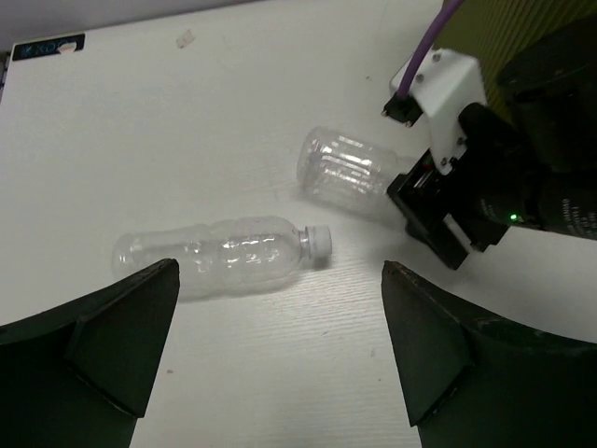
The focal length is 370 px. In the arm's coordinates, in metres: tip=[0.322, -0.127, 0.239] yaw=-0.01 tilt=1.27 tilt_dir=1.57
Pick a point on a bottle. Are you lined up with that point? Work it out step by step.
Bottle: at (235, 257)
Spot straight below the gripper: (301, 332)
Error right in the picture ≈ -0.070 m
Error up in the picture ≈ 0.079 m
Picture right, in the arm's axes = (cos(yaw), sin(yaw)) = (cos(-0.01), sin(-0.01)) = (1.000, -0.010)
Picture up, in the arm's axes = (-sin(yaw), cos(yaw)) = (0.010, 1.000)
Move = error right * picture right + error up * picture up = -0.070 * (1.000, -0.010) + 0.079 * (0.010, 1.000) = (-0.069, 0.080) m
Target = tip + move = (0.322, -0.127) + (-0.069, 0.080) = (0.253, -0.047) m
Distance to move = sqrt((-0.069)^2 + 0.080^2) = 0.106 m
Lined up (within 0.02 m)? 0.106 >= 0.02, so no
